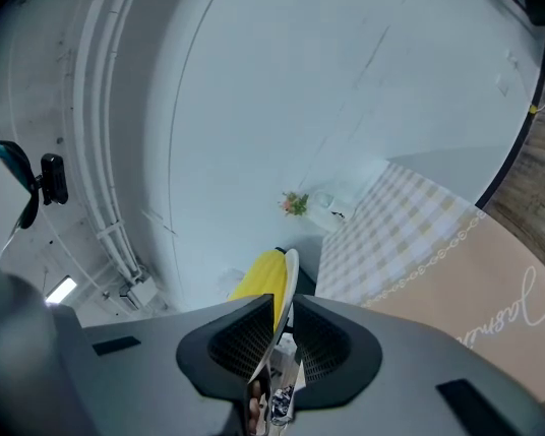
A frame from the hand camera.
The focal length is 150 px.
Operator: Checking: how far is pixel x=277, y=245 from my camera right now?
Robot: Close to 1.195 metres.
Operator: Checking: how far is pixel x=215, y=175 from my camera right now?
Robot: Close to 1.081 metres.
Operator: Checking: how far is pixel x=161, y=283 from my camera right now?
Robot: Close to 3.216 metres.
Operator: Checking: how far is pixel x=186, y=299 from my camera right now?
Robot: Close to 2.924 metres.
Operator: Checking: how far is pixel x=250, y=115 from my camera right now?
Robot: Close to 0.785 metres.
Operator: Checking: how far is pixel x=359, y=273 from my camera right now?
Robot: Close to 0.417 metres.
